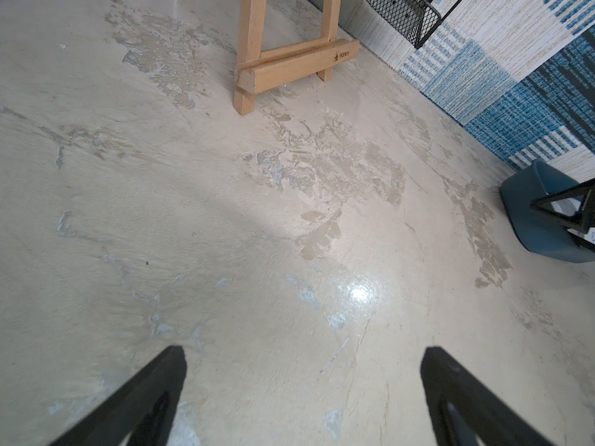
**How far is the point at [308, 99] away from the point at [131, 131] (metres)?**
0.203 m

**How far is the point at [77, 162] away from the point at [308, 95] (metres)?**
0.249 m

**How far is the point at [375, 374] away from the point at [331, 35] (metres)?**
0.353 m

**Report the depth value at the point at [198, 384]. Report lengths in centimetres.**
16.7 cm

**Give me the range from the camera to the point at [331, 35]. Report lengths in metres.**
0.301 m

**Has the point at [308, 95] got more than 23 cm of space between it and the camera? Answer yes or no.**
yes

